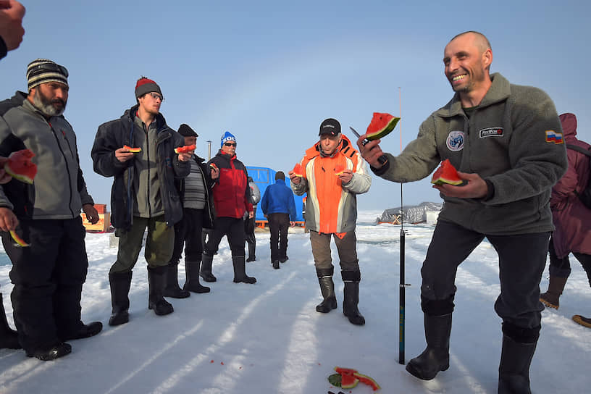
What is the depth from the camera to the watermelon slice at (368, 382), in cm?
215.4
